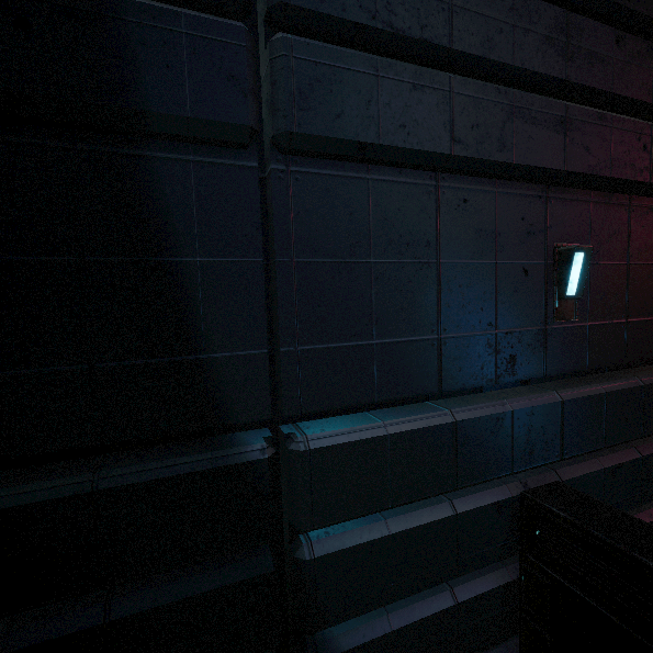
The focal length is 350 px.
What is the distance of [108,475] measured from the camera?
95.4 inches

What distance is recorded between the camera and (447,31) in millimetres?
3158

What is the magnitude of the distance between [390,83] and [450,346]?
2442mm

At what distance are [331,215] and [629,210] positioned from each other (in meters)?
4.13

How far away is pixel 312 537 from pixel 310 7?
4304 mm

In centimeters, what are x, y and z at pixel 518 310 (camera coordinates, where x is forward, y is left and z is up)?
(391, -215, 18)

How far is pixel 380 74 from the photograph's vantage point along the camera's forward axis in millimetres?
2947

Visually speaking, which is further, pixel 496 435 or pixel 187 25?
pixel 496 435

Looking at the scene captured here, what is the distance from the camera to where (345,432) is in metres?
3.05

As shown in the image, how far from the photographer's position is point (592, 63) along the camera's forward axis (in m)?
3.83

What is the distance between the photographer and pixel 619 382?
14.3 feet

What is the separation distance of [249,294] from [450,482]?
262 centimetres

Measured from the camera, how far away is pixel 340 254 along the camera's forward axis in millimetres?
3124

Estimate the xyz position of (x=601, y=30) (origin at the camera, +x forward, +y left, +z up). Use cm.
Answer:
(386, -300, 323)

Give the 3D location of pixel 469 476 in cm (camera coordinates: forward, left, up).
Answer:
(350, -143, -151)

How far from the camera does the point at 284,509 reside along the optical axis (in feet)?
10.4

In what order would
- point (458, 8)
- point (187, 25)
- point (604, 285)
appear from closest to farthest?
point (187, 25) → point (458, 8) → point (604, 285)

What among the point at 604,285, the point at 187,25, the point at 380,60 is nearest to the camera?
the point at 187,25

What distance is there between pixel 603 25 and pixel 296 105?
3.79 metres

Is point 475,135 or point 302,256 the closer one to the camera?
point 302,256

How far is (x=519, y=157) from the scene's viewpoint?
3529 millimetres

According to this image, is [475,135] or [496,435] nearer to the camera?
[475,135]

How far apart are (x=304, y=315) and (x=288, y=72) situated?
1.85 m
